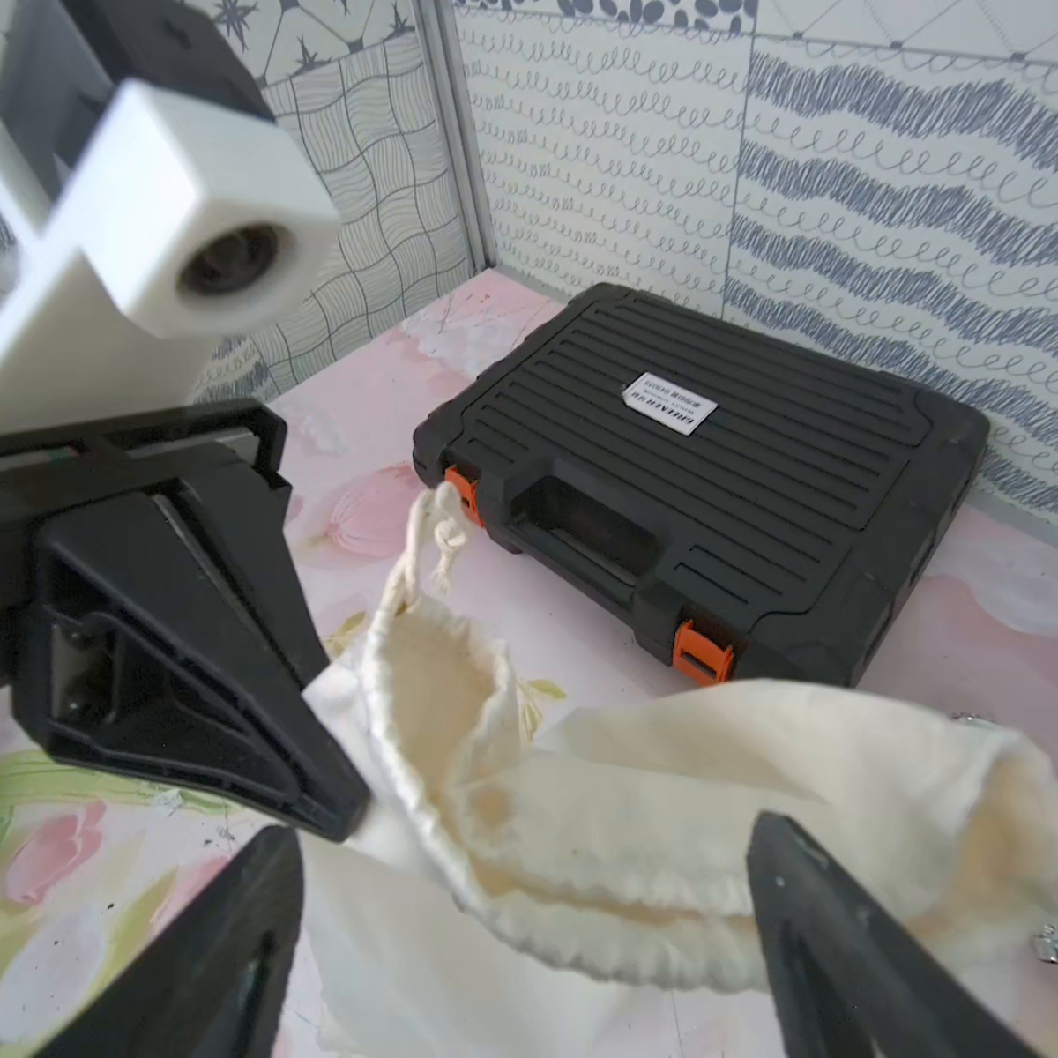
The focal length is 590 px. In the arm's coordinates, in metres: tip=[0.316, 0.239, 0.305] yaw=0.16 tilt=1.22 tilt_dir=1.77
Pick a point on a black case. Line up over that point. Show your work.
Black case: pixel (755, 534)
Going straight down, the gripper lands at: (589, 1032)
Error right in the picture ≈ 0.127 m
Error up in the picture ≈ 0.231 m
Picture right, in the arm's axes = (cos(yaw), sin(yaw)) = (cos(0.16), sin(0.16)) = (0.987, 0.159)
Picture up, in the arm's axes = (-sin(yaw), cos(yaw)) = (-0.159, 0.987)
Move = error right × picture right + error up × picture up = 0.127 × (0.987, 0.159) + 0.231 × (-0.159, 0.987) = (0.089, 0.248) m
Goal = tip + move = (0.316, 0.239) + (0.089, 0.248) = (0.405, 0.487) m
Length of the move = √(0.089² + 0.248²) = 0.263 m
Already lined up (within 0.02 m)? 0.263 ≥ 0.02, so no
